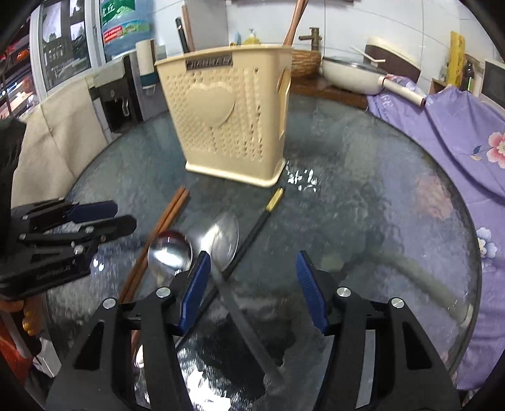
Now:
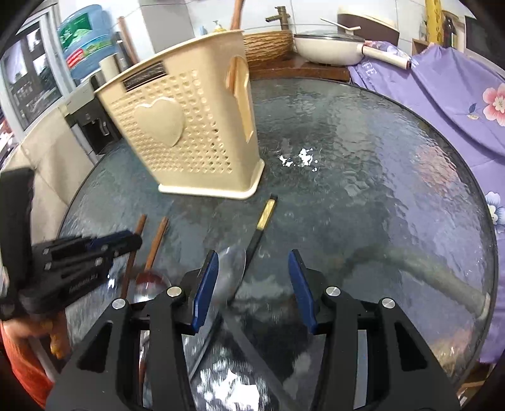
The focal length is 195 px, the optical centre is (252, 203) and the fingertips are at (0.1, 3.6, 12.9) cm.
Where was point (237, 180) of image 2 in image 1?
[263, 169]
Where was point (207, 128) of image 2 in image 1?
[251, 119]
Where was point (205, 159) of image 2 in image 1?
[241, 145]
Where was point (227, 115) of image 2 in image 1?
[272, 112]
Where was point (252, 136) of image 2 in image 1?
[282, 135]
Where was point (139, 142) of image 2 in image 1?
[183, 118]
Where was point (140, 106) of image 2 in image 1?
[197, 87]
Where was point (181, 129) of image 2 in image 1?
[228, 114]
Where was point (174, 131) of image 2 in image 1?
[221, 115]
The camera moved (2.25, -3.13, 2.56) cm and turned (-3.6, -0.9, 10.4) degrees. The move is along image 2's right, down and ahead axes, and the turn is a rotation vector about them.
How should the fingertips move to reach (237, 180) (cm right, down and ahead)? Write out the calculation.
Same point in image 1: (263, 169)
Lens distortion: small
Corrected for the turn = (263, 169) rotated by (3.6, 0.9, -10.4) degrees = (259, 155)
Shift in y = 155 - 180 = -25 px
Pixels from centre = 155 - 203 = -48 px
Depth = (focal length × move down - pixels from centre × move ahead) / shift = (195 × (-3.13) - (-48) × 2.56) / (-25) = (-610.35 - (-122.88)) / (-25) = -487.47 / (-25) = 19.5 cm
Right of the camera = (x - centre x) × depth / focal length = (237 - 252) × 19.5 / 195 = -1.5 cm
Down from the camera = (y - centre y) × depth / focal length = (180 - 203) × 19.5 / 195 = -2.3 cm
From the fingertips = (right, down, depth) - fingertips = (-1.5, -2.3, 19.5) - (0.1, 3.6, 12.9) = (-1.6, -5.9, 6.6) cm
If I closed now, would that point be between the fingertips? no
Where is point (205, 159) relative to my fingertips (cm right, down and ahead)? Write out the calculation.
Same point in image 1: (241, 145)
Lens distortion: small
Corrected for the turn = (241, 145) rotated by (3.6, 0.9, -10.4) degrees = (232, 134)
Shift in x = 232 - 205 = 27 px
Pixels from centre = 232 - 252 = -20 px
Depth = (focal length × move right - pixels from centre × move ahead) / shift = (195 × 2.25 - (-20) × 2.56) / 27 = (438.75 - (-51.2)) / 27 = 489.95 / 27 = 18.1 cm
Right of the camera ≈ -4.5 cm
Down from the camera ≈ -4.3 cm
From the fingertips = (right, down, depth) - fingertips = (-4.5, -4.3, 18.1) - (0.1, 3.6, 12.9) = (-4.6, -7.9, 5.2) cm
If I closed now, would that point be between the fingertips? no
